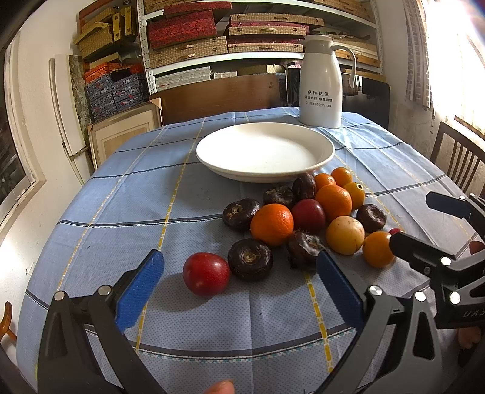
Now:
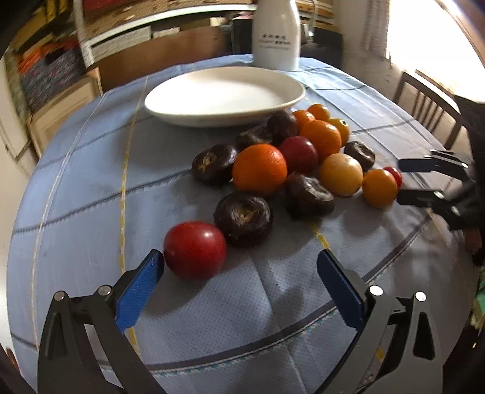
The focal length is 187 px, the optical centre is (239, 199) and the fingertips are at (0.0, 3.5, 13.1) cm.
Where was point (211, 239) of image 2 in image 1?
[218, 268]
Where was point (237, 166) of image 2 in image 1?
[254, 219]
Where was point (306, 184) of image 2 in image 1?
[302, 240]
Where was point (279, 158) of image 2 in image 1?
[286, 218]
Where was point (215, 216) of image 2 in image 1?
[228, 253]
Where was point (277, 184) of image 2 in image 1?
[281, 237]
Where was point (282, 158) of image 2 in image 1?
[289, 217]
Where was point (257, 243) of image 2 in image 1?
[256, 280]
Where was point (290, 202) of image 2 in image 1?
[289, 253]
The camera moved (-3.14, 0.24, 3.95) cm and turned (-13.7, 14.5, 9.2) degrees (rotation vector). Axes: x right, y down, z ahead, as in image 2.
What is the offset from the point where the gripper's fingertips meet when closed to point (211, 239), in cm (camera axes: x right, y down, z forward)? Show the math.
Same point in image 1: (218, 268)
Lens distortion: small
Corrected for the turn = (218, 268) rotated by (13.7, -14.5, -9.2) degrees = (178, 229)
Shift in x = 178 - 211 = -33 px
Pixels from centre = 178 - 239 = -61 px
Depth = (focal length × move right - pixels from centre × move ahead) / shift = (187 × (-3.14) - (-61) × 3.95) / (-33) = (-587.18 - (-240.95)) / (-33) = -346.23 / (-33) = 10.5 cm
Right of the camera = (x - centre x) × depth / focal length = (211 - 239) × 10.5 / 187 = -1.6 cm
Down from the camera = (y - centre y) × depth / focal length = (239 - 199) × 10.5 / 187 = 2.2 cm
From the fingertips = (right, down, depth) - fingertips = (-1.6, 2.2, 10.5) - (0.0, 3.5, 13.1) = (-1.6, -1.3, -2.6) cm
Between the fingers? maybe
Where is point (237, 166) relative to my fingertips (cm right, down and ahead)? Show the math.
Same point in image 1: (254, 219)
Lens distortion: small
Corrected for the turn = (254, 219) rotated by (13.7, -14.5, -9.2) degrees = (206, 175)
Shift in x = 206 - 237 = -31 px
Pixels from centre = 206 - 239 = -33 px
Depth = (focal length × move right - pixels from centre × move ahead) / shift = (187 × (-3.14) - (-33) × 3.95) / (-31) = (-587.18 - (-130.35)) / (-31) = -456.83 / (-31) = 14.7 cm
Right of the camera = (x - centre x) × depth / focal length = (237 - 239) × 14.7 / 187 = -0.2 cm
Down from the camera = (y - centre y) × depth / focal length = (166 - 199) × 14.7 / 187 = -2.6 cm
From the fingertips = (right, down, depth) - fingertips = (-0.2, -2.6, 14.7) - (0.0, 3.5, 13.1) = (-0.2, -6.1, 1.6) cm
Between the fingers? no
